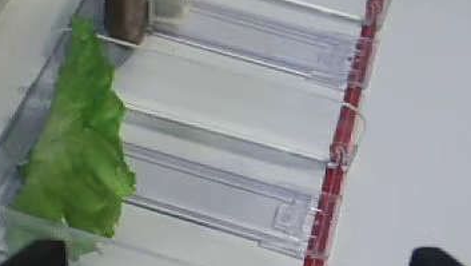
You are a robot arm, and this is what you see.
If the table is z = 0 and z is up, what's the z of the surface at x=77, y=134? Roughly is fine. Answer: 73mm.
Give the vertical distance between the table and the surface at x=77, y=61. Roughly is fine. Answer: 88mm.
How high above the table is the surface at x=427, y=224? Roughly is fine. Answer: 0mm.
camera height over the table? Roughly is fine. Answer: 321mm.
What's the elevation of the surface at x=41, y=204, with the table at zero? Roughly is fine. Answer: 36mm.
